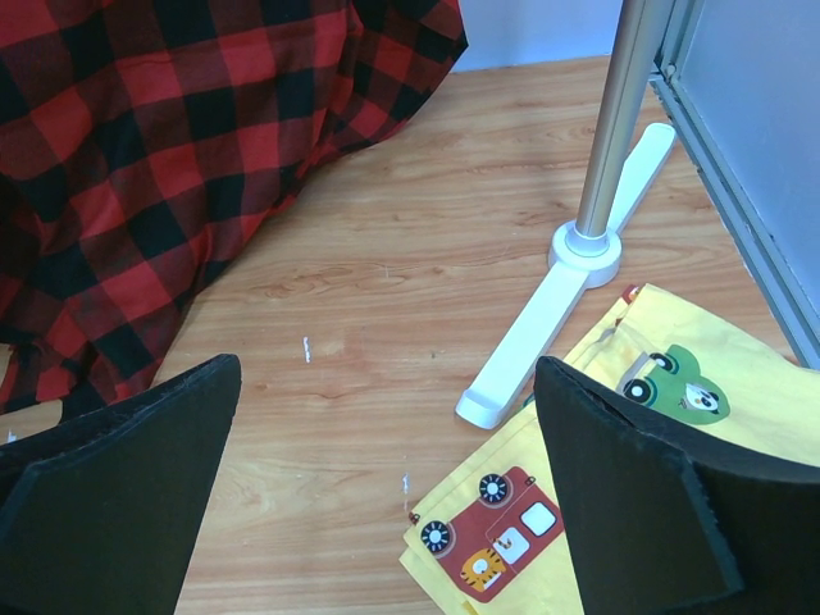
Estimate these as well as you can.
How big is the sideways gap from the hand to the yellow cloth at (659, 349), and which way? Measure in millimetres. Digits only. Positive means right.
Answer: +195
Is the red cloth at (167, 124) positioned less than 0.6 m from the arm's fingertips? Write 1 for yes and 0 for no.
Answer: 1
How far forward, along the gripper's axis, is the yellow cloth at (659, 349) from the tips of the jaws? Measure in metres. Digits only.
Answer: 0.133
